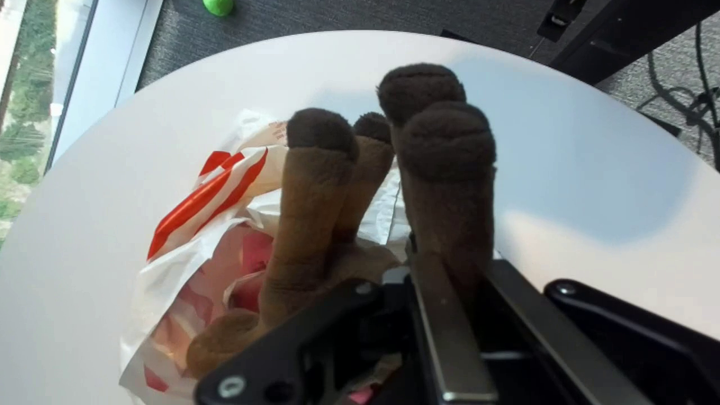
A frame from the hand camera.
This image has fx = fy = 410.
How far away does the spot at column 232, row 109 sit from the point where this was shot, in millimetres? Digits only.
451
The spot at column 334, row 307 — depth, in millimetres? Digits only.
109
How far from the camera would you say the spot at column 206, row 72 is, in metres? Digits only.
0.456
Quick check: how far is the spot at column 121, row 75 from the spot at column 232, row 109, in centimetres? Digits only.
116.3
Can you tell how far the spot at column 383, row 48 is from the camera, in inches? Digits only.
16.5
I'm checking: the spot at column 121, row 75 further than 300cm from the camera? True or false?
False.
